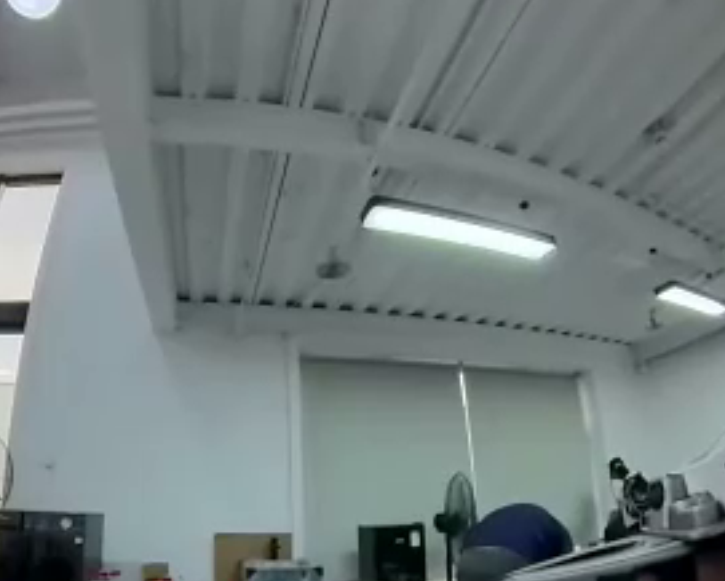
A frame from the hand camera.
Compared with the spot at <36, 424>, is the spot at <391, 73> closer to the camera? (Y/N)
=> Y
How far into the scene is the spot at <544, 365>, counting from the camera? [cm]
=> ~434 cm
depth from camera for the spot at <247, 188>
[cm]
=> ~222 cm
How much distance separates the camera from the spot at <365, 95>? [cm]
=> ~187 cm
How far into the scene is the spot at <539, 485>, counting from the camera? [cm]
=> ~380 cm
